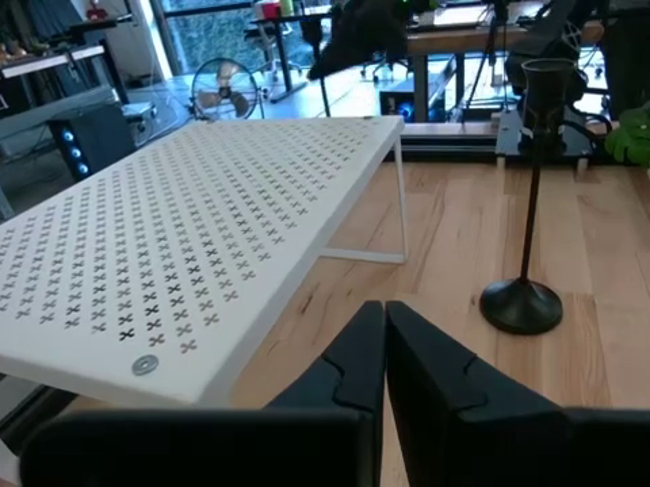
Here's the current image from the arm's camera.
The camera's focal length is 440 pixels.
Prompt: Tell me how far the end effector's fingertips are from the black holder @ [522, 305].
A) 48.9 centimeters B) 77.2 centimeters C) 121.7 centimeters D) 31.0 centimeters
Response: D)

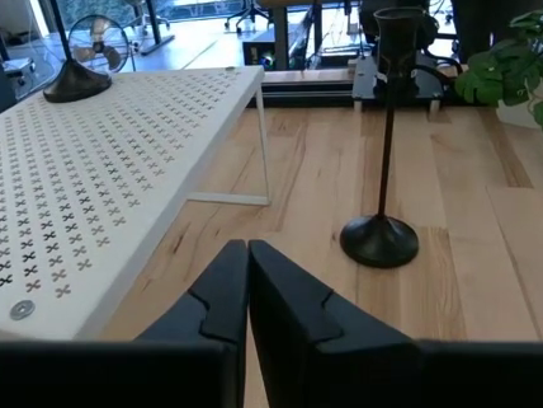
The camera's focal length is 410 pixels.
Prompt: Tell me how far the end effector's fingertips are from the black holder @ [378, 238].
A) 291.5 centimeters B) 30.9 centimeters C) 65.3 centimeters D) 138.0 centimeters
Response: B)

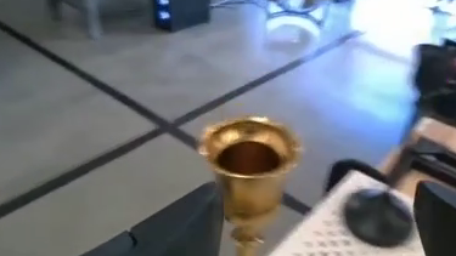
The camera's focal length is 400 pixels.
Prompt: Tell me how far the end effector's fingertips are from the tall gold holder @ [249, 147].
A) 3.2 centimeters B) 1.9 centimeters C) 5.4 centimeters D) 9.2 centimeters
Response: A)

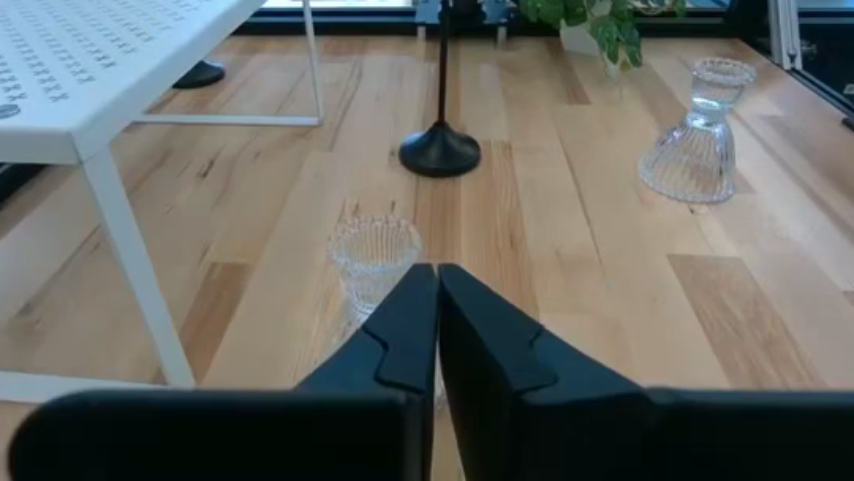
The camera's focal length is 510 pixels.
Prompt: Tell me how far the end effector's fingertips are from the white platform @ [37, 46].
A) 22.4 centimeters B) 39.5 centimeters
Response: A)

